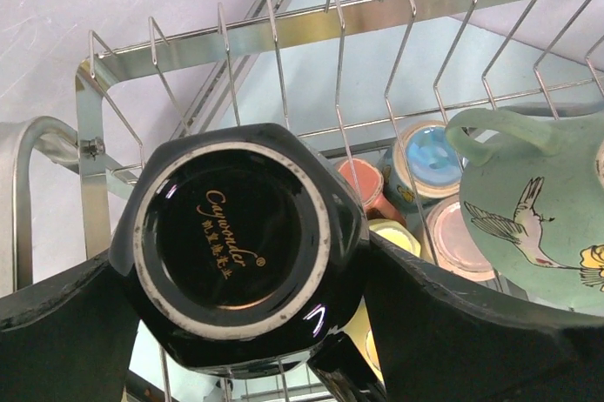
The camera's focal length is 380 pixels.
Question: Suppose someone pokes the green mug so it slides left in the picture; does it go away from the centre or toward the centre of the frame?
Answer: toward the centre

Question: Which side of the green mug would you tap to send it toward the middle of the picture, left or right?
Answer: right

